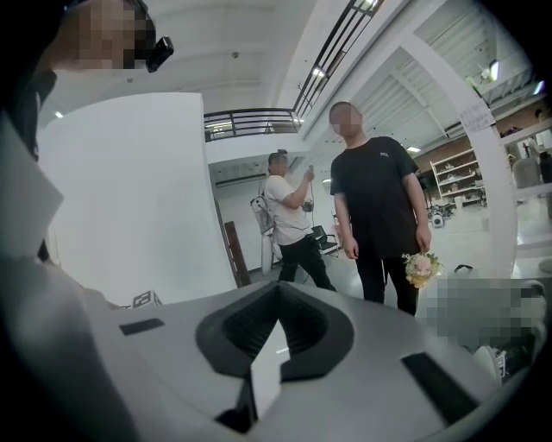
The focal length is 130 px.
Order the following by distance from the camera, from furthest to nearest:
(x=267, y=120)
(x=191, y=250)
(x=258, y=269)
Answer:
(x=258, y=269)
(x=267, y=120)
(x=191, y=250)

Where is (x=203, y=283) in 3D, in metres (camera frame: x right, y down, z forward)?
(-0.335, 0.301, 0.511)

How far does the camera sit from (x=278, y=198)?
1142 millimetres

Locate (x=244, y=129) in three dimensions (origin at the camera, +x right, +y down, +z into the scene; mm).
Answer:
(-689, -1859, 2379)

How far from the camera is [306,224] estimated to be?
1233 mm

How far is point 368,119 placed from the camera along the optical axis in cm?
195.7

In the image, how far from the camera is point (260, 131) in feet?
8.240

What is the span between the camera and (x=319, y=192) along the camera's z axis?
154.02 inches

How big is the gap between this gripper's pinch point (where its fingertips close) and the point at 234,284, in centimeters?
55.2

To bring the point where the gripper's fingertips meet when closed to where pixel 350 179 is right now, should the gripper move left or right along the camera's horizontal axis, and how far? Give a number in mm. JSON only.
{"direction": "right", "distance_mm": 442}

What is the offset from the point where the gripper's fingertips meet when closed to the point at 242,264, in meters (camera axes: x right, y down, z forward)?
(-0.549, 0.700, 1.882)

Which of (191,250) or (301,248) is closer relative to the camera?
(191,250)

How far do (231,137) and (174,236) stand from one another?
234.9 centimetres

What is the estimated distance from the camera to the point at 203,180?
57.1cm

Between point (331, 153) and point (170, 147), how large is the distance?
3.806 m

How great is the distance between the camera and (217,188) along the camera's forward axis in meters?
3.226

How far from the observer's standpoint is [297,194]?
1.062 metres

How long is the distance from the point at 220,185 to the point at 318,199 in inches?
110.05

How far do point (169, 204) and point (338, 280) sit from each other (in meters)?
2.094

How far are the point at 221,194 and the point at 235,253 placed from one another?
6.221 feet

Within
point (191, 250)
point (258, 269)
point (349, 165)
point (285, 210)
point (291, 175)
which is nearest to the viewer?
point (191, 250)

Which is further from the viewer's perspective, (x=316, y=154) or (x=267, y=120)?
(x=316, y=154)

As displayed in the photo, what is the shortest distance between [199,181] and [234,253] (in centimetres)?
161.8

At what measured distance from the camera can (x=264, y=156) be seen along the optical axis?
2331 millimetres

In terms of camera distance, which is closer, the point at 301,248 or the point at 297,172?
the point at 301,248

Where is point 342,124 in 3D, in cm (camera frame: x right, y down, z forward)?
(39.5, -56.2, 63.9)

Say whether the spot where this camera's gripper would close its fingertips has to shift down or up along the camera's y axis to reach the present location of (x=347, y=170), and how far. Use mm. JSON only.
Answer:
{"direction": "up", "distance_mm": 342}
